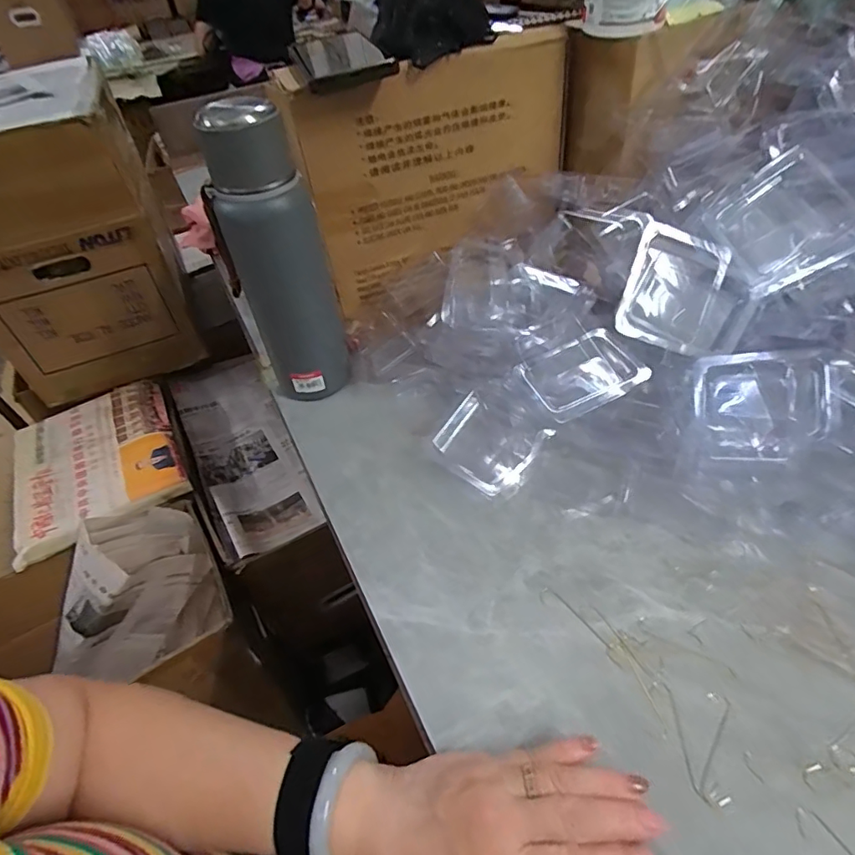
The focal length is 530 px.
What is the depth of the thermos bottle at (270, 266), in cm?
50.1
